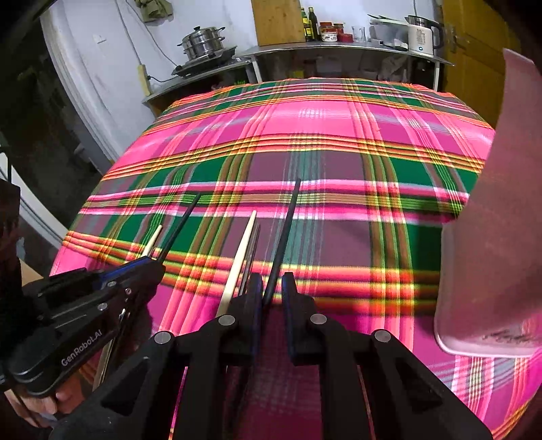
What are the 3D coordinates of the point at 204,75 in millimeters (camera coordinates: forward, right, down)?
(850, -342, -799)

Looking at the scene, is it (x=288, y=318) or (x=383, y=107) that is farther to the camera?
(x=383, y=107)

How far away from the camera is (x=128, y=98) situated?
2.775ft

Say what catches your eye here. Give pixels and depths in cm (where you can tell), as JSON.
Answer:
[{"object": "pink plastic container", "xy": [491, 237]}, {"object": "thin metal utensil", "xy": [251, 257], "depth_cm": 14.1}]

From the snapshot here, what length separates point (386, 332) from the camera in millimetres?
65

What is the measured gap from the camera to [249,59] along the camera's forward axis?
31.32 inches

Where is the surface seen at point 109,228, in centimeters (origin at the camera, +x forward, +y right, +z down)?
(20.5, -20.0, 0.1)

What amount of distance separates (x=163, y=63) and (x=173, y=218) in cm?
156.6

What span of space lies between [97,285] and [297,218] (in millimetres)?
159

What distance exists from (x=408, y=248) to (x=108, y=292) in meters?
0.195

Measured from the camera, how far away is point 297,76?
1081 mm

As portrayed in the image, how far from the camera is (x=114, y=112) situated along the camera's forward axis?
0.802 meters

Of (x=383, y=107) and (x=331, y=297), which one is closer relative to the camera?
(x=331, y=297)

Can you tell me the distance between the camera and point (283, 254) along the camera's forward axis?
0.450ft

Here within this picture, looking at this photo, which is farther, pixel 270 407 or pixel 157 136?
pixel 157 136

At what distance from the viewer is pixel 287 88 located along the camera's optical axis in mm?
328

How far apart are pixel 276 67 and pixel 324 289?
4.514ft

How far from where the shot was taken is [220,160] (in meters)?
0.213
